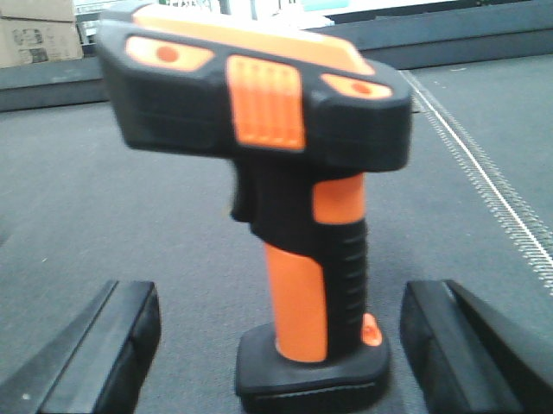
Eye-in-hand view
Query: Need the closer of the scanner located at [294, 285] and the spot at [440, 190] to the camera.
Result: scanner located at [294, 285]
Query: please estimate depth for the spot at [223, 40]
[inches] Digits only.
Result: 5.3
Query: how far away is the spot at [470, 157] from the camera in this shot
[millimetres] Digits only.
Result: 425
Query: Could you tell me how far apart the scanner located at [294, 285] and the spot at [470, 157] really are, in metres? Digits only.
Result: 0.312
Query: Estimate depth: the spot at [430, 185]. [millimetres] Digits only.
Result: 389
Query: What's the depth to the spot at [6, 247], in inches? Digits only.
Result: 15.0
